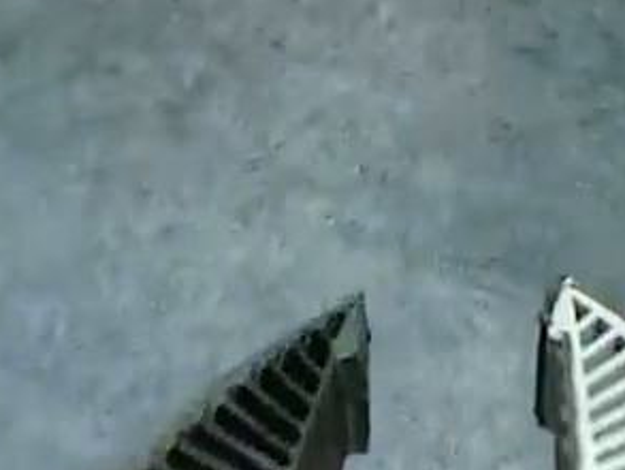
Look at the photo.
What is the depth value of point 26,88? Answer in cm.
Roughly 35.3 cm.
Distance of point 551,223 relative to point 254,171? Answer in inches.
Roughly 3.9 in.
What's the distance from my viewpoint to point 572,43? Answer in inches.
Roughly 11.9 in.
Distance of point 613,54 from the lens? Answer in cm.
Roughly 29.7 cm.
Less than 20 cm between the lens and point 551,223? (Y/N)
N.
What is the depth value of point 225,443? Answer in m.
Roughly 0.105 m.
